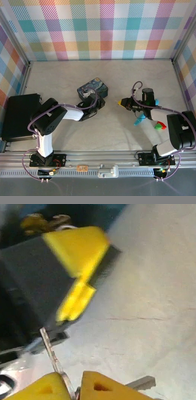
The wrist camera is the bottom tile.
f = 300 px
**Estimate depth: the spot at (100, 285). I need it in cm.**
~25.8 cm

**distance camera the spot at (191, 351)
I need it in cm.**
~17.6 cm

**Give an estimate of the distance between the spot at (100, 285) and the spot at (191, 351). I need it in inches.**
~4.1 in

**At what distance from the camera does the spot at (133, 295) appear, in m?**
~0.220 m

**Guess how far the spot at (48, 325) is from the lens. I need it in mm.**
~180 mm

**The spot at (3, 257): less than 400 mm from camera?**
Yes

